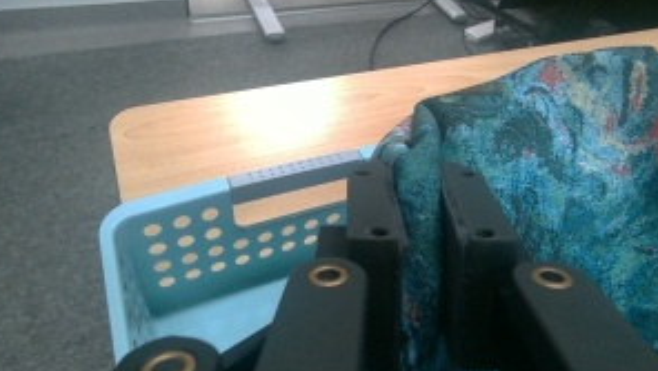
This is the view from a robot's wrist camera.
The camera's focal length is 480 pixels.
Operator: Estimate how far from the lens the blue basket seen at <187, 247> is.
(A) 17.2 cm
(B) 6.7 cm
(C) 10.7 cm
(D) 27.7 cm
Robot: D
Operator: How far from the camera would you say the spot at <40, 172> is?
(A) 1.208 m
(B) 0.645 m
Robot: A
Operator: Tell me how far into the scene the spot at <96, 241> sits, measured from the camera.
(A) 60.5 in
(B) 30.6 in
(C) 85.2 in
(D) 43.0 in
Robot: D
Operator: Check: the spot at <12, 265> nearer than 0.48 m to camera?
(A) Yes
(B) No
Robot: B
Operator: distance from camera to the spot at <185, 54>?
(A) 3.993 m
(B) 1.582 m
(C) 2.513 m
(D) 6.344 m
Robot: B
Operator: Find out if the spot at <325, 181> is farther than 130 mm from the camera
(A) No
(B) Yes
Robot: B
